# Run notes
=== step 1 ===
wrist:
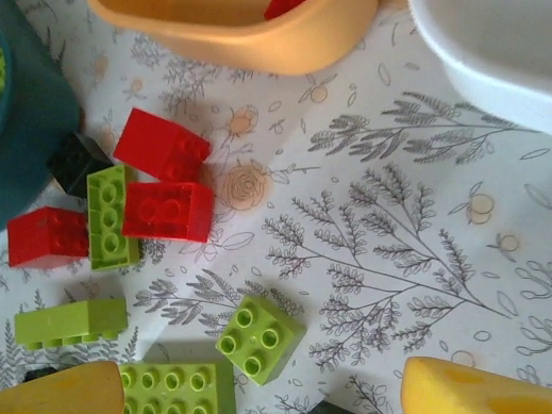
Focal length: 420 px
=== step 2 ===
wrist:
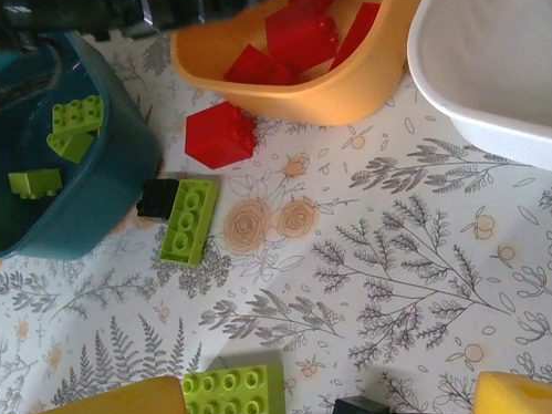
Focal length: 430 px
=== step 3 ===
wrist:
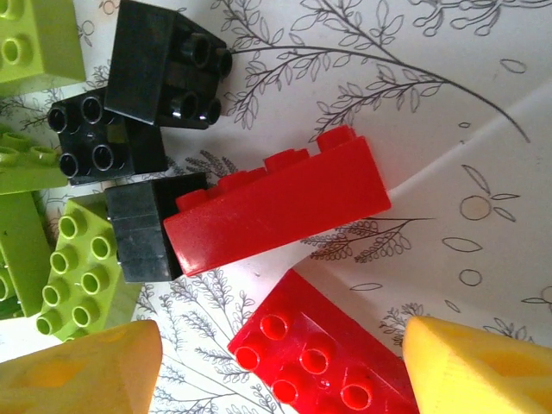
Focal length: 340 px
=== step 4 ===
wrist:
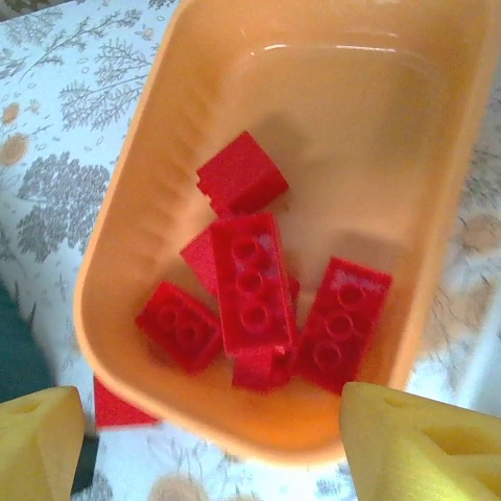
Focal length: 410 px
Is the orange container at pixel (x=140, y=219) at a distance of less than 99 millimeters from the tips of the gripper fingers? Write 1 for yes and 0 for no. 0
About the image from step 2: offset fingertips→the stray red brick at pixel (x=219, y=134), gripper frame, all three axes Left by 73 millimeters, up by 6 millimeters, forward by 234 millimeters
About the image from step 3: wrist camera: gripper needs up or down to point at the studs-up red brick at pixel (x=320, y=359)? Down
